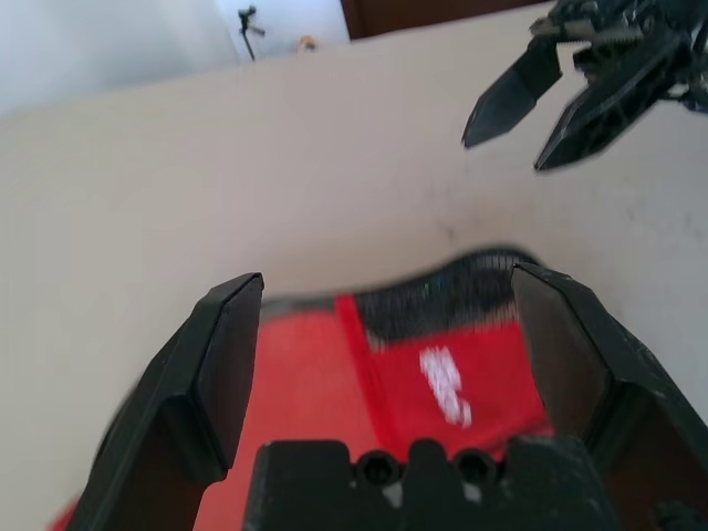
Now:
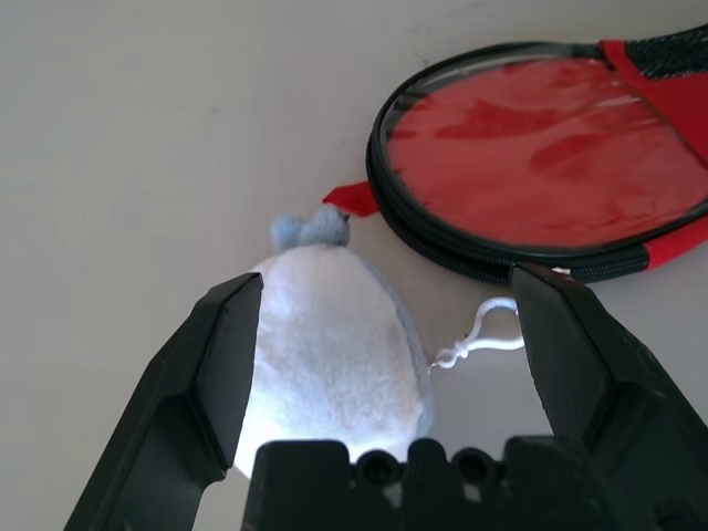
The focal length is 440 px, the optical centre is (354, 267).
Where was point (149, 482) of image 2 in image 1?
on the gripper
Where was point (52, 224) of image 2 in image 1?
[52, 489]
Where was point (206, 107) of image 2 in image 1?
hidden
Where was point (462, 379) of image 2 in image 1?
out of view
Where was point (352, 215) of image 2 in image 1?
hidden
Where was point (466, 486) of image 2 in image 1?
on the gripper
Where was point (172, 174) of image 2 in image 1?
hidden
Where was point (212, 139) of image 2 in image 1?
hidden
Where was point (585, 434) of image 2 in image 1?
on the gripper
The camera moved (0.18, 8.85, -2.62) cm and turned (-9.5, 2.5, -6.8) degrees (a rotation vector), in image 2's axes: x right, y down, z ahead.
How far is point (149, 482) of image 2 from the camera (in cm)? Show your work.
Match in image 1: it moves with the camera, so can't triangulate
Depth ≈ 6.8 cm
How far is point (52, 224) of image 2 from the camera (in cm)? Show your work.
Match in image 1: (52, 489)
Lens distortion: small
Corrected for the turn = (52, 489) rotated by (9.5, -2.5, 6.8) degrees = (23, 373)
Parallax in y = 373 - 224 = 149 px
Pixels from centre = 373 - 267 = 106 px
Depth = (focal length × move down - pixels from centre × move ahead) / parallax = (440 × 8.85 - 106 × (-2.62)) / 149 = (3894 - (-277.72)) / 149 = 4171.72 / 149 = 28.0 cm
